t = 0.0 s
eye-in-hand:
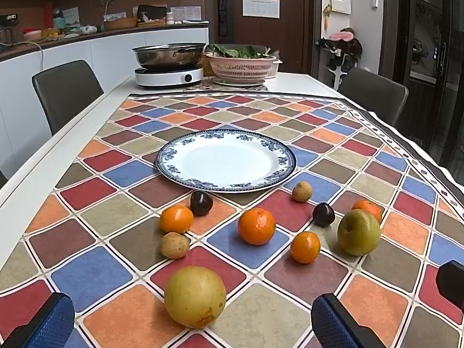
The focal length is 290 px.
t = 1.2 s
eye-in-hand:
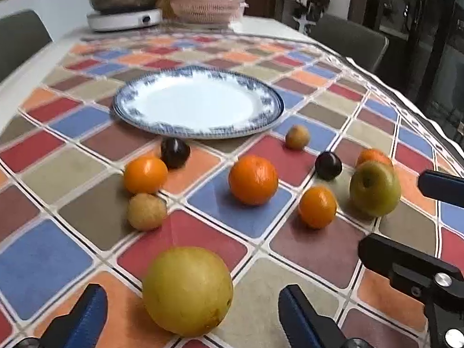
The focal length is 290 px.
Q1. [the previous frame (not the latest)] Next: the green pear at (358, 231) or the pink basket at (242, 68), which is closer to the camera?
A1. The green pear

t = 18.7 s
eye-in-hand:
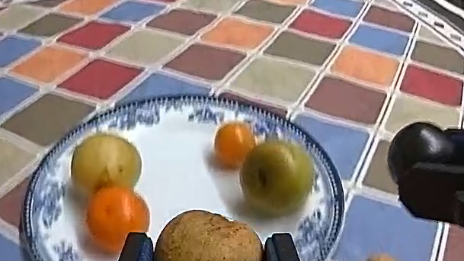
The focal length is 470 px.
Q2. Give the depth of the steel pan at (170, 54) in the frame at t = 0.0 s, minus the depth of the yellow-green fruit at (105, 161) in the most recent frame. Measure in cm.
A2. 54.6 centimeters

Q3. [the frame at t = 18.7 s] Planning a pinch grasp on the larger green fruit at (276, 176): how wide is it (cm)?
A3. 4.9 centimeters

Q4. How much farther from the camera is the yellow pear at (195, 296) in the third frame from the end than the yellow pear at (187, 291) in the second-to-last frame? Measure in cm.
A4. 6.9 centimeters

